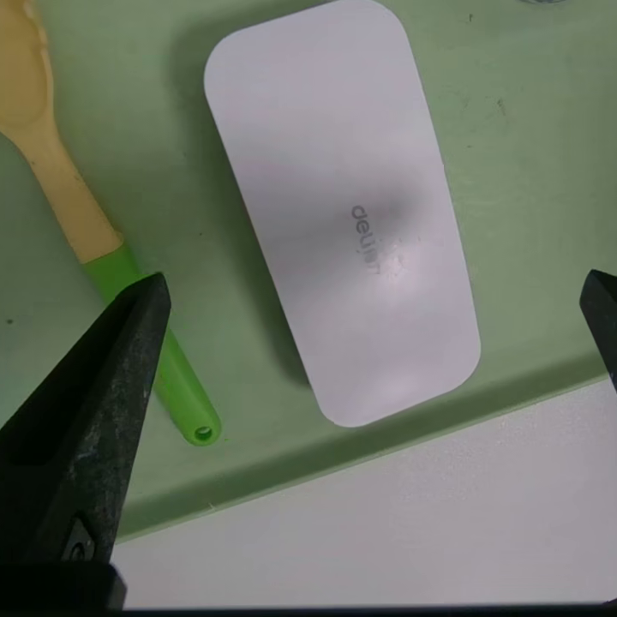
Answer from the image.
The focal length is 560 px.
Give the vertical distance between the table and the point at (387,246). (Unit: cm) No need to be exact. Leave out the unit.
3
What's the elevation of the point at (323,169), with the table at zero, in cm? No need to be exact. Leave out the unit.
3
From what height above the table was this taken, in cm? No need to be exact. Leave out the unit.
19
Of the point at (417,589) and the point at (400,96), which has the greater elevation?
point at (400,96)
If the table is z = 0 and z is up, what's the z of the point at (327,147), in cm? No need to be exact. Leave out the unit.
3
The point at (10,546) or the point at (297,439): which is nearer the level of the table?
point at (297,439)
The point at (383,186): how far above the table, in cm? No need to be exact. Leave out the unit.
3
